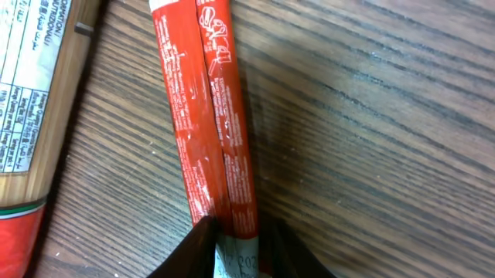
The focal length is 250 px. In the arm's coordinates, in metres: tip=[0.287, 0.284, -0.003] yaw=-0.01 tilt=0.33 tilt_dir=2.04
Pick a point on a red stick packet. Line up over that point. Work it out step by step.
Red stick packet: at (206, 116)
Going straight down, the gripper lands at: (244, 230)
Gap right in the picture ≈ -0.012 m
Gap up in the picture ≈ 0.043 m
Picture right, in the arm's axes = (cos(yaw), sin(yaw)) = (cos(-0.01), sin(-0.01)) = (1.000, -0.010)
Picture up, in the arm's axes = (-sin(yaw), cos(yaw)) = (0.010, 1.000)
Move = gap right × picture right + gap up × picture up = -0.012 × (1.000, -0.010) + 0.043 × (0.010, 1.000) = (-0.012, 0.043) m
New position = tip + move = (0.287, 0.284) + (-0.012, 0.043) = (0.275, 0.327) m
Distance to move = √((-0.012)² + 0.043²) = 0.045 m
Lined up to begin with (within 0.02 m)? 0.045 ≥ 0.02, so no
